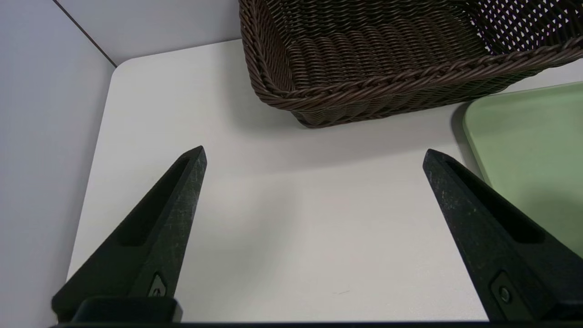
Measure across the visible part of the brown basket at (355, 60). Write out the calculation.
Physical size ≈ 25.2 cm
Edge pixels: (247, 63), (564, 63)
Apparent size = 564 − 247 = 317 px
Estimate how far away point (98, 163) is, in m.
0.356
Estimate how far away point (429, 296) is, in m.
0.248
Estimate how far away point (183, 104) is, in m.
0.378
